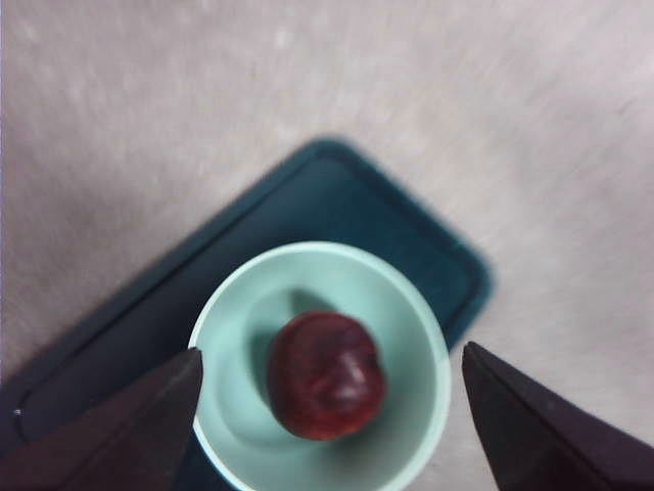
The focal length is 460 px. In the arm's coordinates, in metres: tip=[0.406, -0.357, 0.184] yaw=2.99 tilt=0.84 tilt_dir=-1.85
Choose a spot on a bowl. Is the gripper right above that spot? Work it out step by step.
Bowl: at (229, 308)
Going straight down, the gripper lands at: (307, 411)
Offset right in the picture ≈ -0.040 m
Offset up in the picture ≈ 0.050 m
Picture right, in the arm's axes = (cos(yaw), sin(yaw)) = (cos(2.99), sin(2.99)) = (-0.989, 0.151)
Picture up, in the arm's axes = (-sin(yaw), cos(yaw)) = (-0.151, -0.989)
Move = offset right × picture right + offset up × picture up = -0.040 × (-0.989, 0.151) + 0.050 × (-0.151, -0.989) = (0.032, -0.055) m
New position = tip + move = (0.406, -0.357) + (0.032, -0.055) = (0.438, -0.412) m
Distance to move = √(0.032² + (-0.055)²) = 0.064 m
Lined up (within 0.02 m)? 0.064 ≥ 0.02, so no
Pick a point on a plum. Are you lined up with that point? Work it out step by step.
Plum: at (324, 374)
Going straight down, the gripper lands at: (307, 411)
Offset right in the picture ≈ 0.007 m
Offset up in the picture ≈ 0.014 m
Picture right, in the arm's axes = (cos(yaw), sin(yaw)) = (cos(2.99), sin(2.99)) = (-0.989, 0.151)
Picture up, in the arm's axes = (-sin(yaw), cos(yaw)) = (-0.151, -0.989)
Move = offset right × picture right + offset up × picture up = 0.007 × (-0.989, 0.151) + 0.014 × (-0.151, -0.989) = (-0.009, -0.013) m
New position = tip + move = (0.406, -0.357) + (-0.009, -0.013) = (0.397, -0.370) m
Distance to move = √((-0.009)² + (-0.013)²) = 0.016 m
Lined up (within 0.02 m)? 0.016 < 0.02, so yes
